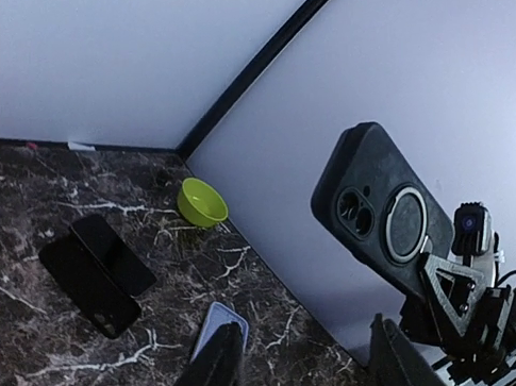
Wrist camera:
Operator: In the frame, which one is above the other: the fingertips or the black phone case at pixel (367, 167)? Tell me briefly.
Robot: The black phone case at pixel (367, 167) appears above the fingertips in the frame.
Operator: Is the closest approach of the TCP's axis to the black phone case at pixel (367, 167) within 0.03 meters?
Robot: No.
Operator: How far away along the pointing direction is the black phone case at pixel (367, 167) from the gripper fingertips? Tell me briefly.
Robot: Approx. 0.133 meters.
